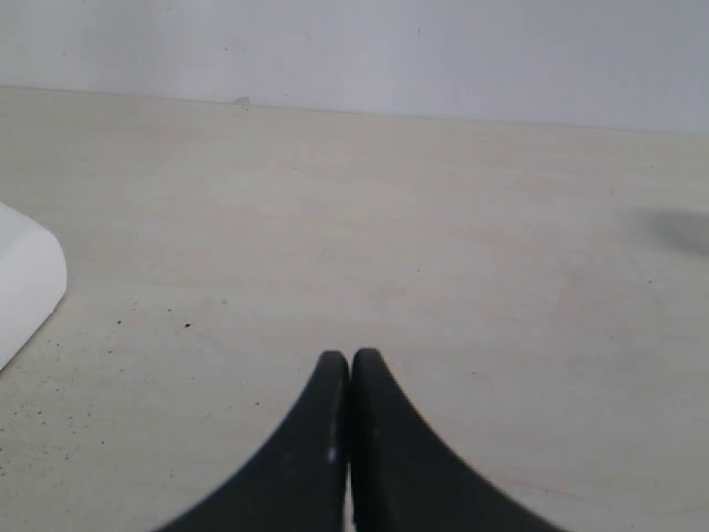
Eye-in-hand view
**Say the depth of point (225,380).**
33.3 cm.

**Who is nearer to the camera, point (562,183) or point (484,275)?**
Point (484,275).

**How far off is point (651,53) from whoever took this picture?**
58.9 cm.

